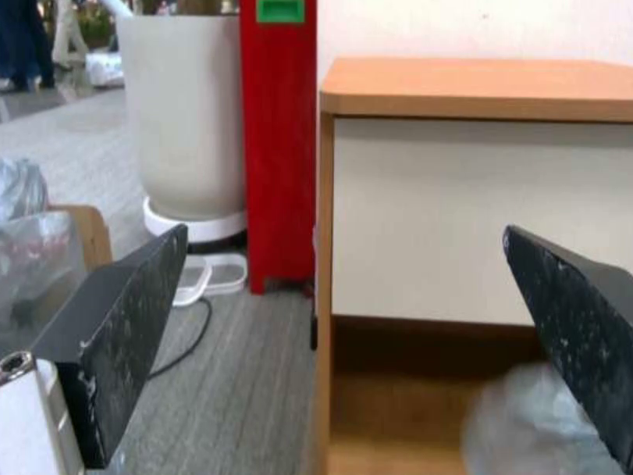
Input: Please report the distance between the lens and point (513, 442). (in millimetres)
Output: 539mm
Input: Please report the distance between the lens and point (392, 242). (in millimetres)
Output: 350mm
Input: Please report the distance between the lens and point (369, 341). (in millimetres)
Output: 710mm
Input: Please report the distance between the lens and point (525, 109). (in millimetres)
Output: 289mm
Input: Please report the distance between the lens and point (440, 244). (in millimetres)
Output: 346mm
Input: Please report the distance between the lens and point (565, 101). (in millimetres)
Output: 285mm
